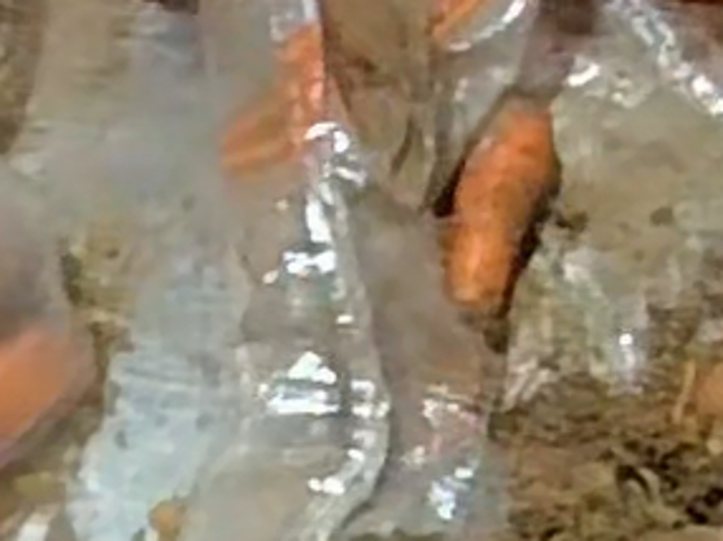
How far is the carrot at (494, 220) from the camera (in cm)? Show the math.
Endpoints: (542, 103), (457, 303)
Actual size ~ 8.6 cm
Apparent size = sqrt((542 - 457)**2 + (303 - 103)**2) = 217 px
Focal length ~ 1600 px
Distance from the camera = focal length * actual size / apparent size = 1600 * 8.6 / 217 = 63.4 cm
